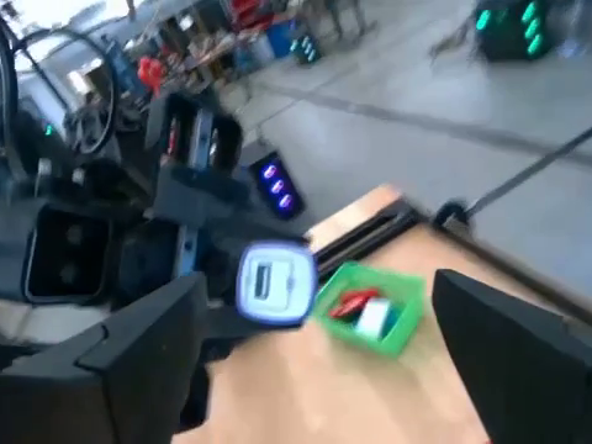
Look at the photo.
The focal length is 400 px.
Query: The point at (553, 19) — depth?
Result: Around 3.04 meters.
Query: The point at (218, 216) — depth?
Result: Its depth is about 0.19 meters.
Query: Which lies at the greater depth: the point at (434, 374) or the point at (444, 196)?
Result: I think the point at (444, 196).
Query: Give the depth of the point at (280, 35) relative to the camera.
Result: Approximately 6.02 meters.
Query: Depth order question: does the point at (417, 122) come after the point at (160, 49) going away from the camera? Reply YES or NO.
Result: NO
Query: I want to know how far the point at (160, 49) is from the point at (434, 374).
Result: Estimated: 5.81 meters.
Query: If you stretched a string from the point at (444, 196) straight to the point at (218, 216), how long would it be?
Result: Close to 2.22 meters.
